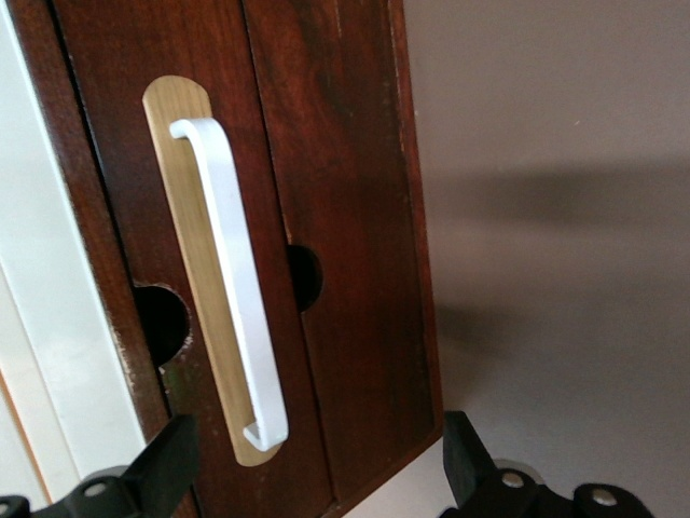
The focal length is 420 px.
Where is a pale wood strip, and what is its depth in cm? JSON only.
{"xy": [199, 291], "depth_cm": 20.5}
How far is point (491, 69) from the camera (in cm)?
23.0
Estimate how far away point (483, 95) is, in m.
0.238
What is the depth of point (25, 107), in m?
0.160
